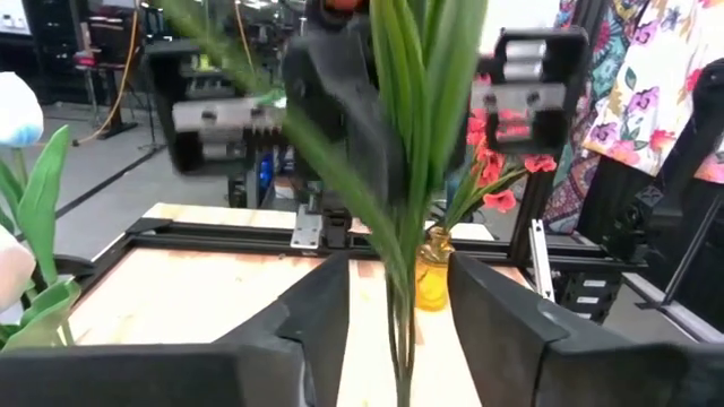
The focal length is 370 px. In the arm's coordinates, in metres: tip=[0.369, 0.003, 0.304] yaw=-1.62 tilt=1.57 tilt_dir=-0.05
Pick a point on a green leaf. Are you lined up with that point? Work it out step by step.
Green leaf: at (34, 218)
Spot straight below the gripper: (399, 270)
Gap right in the image ≈ -0.220 m
Gap up in the image ≈ 0.120 m
Image right, in the arm's axes = (cos(yaw), sin(yaw)) = (cos(-1.62), sin(-1.62)) = (-0.049, -0.999)
Image up, in the arm's axes = (-sin(yaw), cos(yaw)) = (0.999, -0.049)
Move = gap right * image right + gap up * image up = -0.220 * (-0.049, -0.999) + 0.120 * (0.999, -0.049) = (0.131, 0.214) m
Target = tip + move = (0.369, 0.003) + (0.131, 0.214) = (0.500, 0.217) m
Distance to move = sqrt(0.131^2 + 0.214^2) = 0.251 m
Lined up (within 0.02 m)? 0.251 >= 0.02, so no
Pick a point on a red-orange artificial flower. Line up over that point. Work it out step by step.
Red-orange artificial flower: at (499, 201)
Spot straight below the gripper: (399, 270)
Gap right in the image ≈ 0.164 m
Gap up in the image ≈ 0.331 m
Image right, in the arm's axes = (cos(yaw), sin(yaw)) = (cos(-1.62), sin(-1.62)) = (-0.049, -0.999)
Image up, in the arm's axes = (-sin(yaw), cos(yaw)) = (0.999, -0.049)
Move = gap right * image right + gap up * image up = 0.164 * (-0.049, -0.999) + 0.331 * (0.999, -0.049) = (0.323, -0.180) m
Target = tip + move = (0.369, 0.003) + (0.323, -0.180) = (0.692, -0.177) m
Distance to move = sqrt(0.323^2 + (-0.180)^2) = 0.370 m
Lined up before the move (within 0.02 m)? 0.370 >= 0.02, so no
